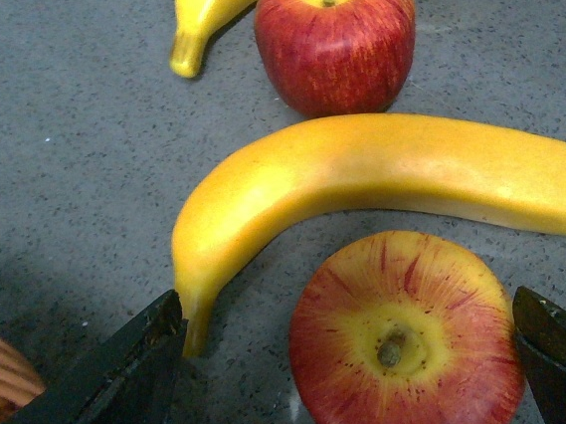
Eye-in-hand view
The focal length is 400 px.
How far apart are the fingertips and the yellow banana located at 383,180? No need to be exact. 6 cm from the fingertips.
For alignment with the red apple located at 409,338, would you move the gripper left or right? Right for the red apple located at 409,338.
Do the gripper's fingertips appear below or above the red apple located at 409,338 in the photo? The gripper's fingertips appear above the red apple located at 409,338 in the photo.
